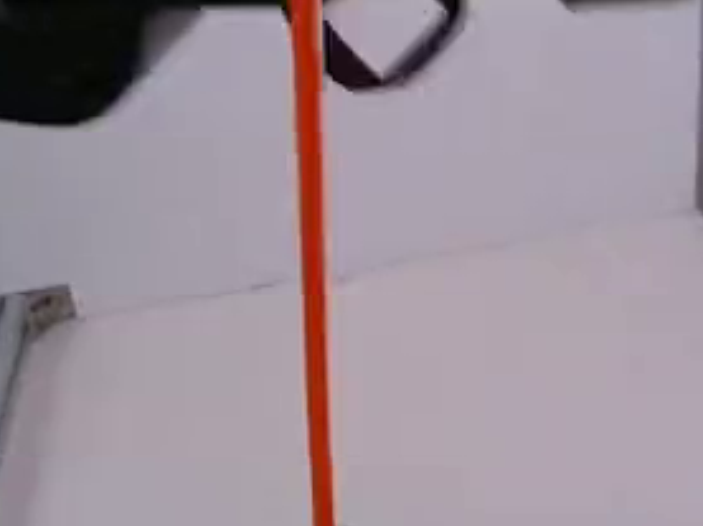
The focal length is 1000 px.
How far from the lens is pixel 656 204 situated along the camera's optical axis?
98.4 centimetres

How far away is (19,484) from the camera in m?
0.74

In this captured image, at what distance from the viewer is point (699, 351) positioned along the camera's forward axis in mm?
796

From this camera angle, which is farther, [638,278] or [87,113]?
[638,278]

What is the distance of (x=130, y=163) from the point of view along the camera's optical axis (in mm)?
871

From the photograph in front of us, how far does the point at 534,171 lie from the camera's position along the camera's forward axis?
943mm

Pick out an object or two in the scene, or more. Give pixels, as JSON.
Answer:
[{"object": "strap", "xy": [300, 115]}]

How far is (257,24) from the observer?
0.83 metres

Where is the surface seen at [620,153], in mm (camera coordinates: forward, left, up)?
(951, -255, 104)

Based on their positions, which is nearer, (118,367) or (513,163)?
(118,367)

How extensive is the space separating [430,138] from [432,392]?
0.807 feet

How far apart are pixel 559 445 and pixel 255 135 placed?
37.2 cm

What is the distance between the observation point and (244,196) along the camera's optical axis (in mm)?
903

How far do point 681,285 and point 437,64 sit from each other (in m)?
0.29

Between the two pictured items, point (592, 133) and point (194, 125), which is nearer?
point (194, 125)

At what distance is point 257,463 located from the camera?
0.74 metres

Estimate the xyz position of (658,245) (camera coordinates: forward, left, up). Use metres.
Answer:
(0.942, -0.288, 0.017)

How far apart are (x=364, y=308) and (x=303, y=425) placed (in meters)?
0.16
